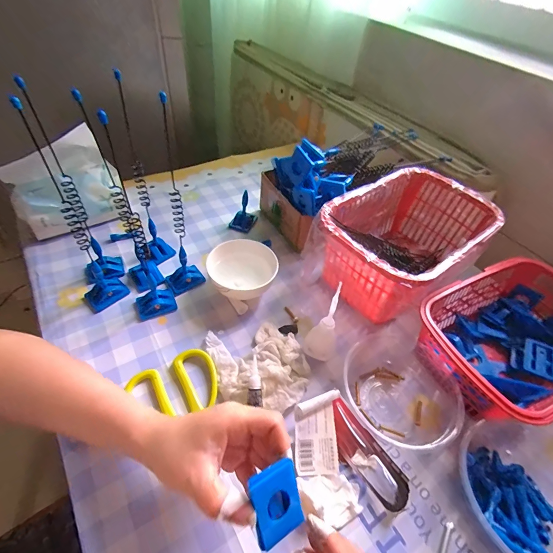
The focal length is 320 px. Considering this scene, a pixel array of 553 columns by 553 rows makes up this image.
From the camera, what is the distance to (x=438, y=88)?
70.3 cm

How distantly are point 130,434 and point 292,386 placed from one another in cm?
15.9

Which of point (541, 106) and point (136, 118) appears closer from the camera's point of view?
point (136, 118)

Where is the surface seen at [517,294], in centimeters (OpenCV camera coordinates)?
(32.3, 2.4, 43.0)

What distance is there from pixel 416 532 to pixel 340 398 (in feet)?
0.40

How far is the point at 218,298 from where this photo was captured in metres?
0.41

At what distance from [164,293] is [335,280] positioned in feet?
0.70

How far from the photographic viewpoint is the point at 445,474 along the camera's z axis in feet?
1.00

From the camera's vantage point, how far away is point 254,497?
0.20 m

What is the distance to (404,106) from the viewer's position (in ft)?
2.44

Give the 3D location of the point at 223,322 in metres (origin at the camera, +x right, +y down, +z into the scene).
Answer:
(-0.065, 0.057, 0.398)

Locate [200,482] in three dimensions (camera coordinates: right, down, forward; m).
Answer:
(-0.049, 0.134, 0.209)

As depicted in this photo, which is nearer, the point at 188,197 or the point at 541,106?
the point at 188,197

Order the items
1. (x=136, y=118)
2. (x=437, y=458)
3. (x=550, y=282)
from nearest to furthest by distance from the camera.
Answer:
(x=437, y=458) → (x=550, y=282) → (x=136, y=118)

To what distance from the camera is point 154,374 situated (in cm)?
33.9

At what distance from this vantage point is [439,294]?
36.1 centimetres

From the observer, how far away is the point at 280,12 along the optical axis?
77.9 centimetres

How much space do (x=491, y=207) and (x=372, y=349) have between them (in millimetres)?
248

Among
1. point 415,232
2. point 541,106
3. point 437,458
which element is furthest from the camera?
point 541,106

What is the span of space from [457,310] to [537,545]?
9.01 inches

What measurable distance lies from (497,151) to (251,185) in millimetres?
569

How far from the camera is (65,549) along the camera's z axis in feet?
1.25

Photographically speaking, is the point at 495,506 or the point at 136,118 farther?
the point at 136,118
